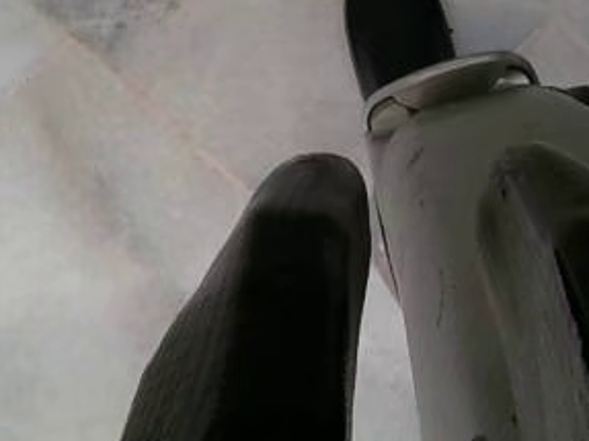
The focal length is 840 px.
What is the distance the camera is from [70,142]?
0.664 meters

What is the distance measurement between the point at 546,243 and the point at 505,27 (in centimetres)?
55.5

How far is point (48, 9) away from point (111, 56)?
0.059 m

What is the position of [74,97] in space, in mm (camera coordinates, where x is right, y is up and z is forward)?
(-169, 96, 653)

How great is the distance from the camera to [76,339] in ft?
2.338

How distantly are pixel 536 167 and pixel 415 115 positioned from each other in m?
0.163

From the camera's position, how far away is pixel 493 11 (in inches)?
23.39

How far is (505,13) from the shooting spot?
594 mm

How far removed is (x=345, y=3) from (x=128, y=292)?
0.290m

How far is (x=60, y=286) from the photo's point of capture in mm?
700

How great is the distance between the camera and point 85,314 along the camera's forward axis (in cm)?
70.5

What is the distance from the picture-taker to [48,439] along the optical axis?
743 millimetres

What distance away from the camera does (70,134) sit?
662 millimetres

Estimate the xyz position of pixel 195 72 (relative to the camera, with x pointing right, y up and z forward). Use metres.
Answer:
(-0.075, 0.112, 0.635)

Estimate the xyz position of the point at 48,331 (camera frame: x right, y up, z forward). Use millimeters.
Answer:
(-200, -89, 714)

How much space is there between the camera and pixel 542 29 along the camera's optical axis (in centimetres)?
59.4
